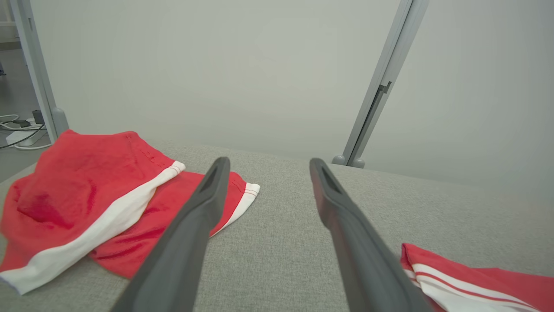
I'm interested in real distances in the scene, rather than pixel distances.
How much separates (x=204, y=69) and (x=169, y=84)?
0.395ft

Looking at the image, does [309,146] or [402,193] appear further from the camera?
[309,146]

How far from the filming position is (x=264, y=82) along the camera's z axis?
617 mm

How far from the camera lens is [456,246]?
268 mm

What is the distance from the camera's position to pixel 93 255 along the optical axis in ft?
0.58

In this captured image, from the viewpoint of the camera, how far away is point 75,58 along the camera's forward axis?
1.968 ft

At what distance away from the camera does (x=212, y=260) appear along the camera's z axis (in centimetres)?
20.4

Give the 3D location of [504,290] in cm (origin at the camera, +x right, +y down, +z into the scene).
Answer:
(23.4, 14.3, 19.9)

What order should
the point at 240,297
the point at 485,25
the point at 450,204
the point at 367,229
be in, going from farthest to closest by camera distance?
the point at 485,25 → the point at 450,204 → the point at 240,297 → the point at 367,229

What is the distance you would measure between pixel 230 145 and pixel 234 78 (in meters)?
0.22

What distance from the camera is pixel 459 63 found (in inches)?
22.35

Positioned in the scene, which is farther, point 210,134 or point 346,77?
point 210,134

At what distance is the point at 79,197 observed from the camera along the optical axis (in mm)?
195

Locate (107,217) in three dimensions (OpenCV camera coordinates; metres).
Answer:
(-0.148, 0.059, 0.184)

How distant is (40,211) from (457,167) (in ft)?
3.31

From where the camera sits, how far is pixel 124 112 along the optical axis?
0.68 meters

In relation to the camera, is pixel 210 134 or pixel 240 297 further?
pixel 210 134

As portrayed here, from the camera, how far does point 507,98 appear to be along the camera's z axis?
1.971 ft

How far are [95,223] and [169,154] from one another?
0.635 feet

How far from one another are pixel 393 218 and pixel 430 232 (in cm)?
4.9

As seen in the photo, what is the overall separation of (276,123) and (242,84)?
0.522 feet

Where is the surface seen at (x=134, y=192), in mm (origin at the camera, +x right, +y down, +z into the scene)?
(-140, 42, 210)

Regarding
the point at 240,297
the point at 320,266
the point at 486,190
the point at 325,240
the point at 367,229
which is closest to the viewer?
the point at 367,229
